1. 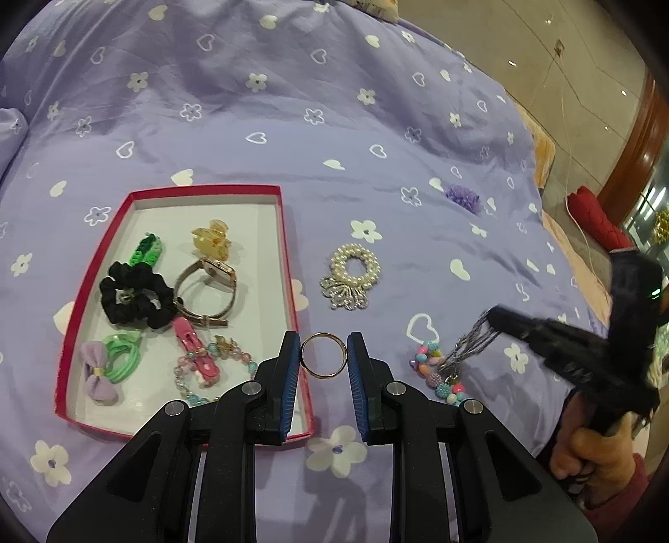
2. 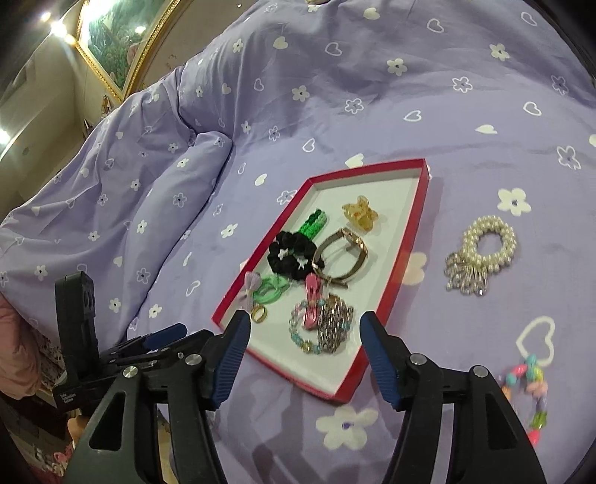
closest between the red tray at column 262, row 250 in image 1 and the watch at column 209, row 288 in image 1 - the watch
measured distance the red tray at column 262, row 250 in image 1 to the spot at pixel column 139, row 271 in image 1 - 5.3 in
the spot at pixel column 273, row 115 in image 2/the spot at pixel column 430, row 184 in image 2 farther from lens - the spot at pixel column 273, row 115 in image 2
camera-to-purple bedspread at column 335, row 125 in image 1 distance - 18.5 in
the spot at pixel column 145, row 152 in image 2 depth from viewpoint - 26.2 in
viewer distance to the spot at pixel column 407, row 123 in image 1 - 20.0 in
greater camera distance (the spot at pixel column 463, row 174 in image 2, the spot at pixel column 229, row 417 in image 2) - the spot at pixel column 463, row 174 in image 2
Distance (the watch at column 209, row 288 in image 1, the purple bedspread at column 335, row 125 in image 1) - 16.6 in
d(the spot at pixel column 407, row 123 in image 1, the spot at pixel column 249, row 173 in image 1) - 15.8 in
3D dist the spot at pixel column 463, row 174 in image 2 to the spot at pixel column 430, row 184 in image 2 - 1.9 in
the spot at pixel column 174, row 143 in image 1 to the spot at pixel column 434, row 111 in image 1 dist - 22.6 in
